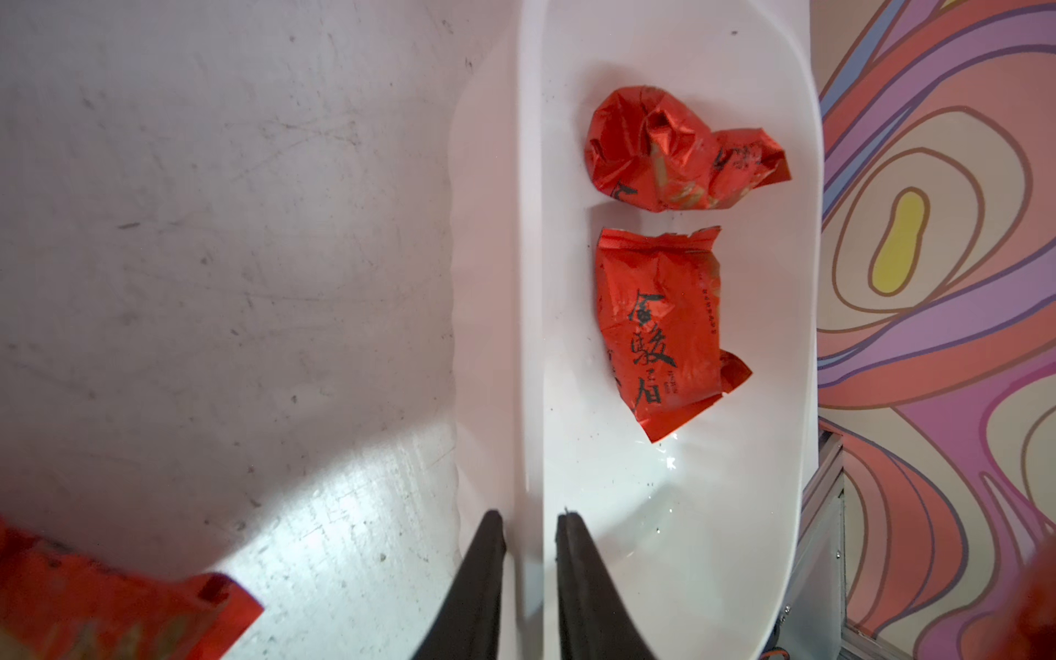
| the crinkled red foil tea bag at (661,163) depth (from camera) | 14.2cm |
